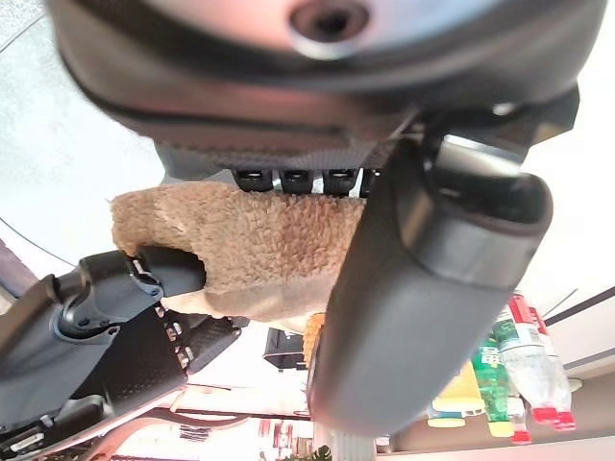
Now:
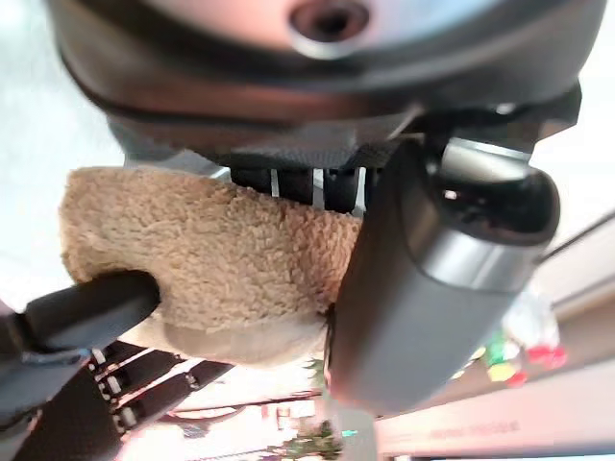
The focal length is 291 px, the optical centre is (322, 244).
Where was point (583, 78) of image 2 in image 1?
[608, 137]
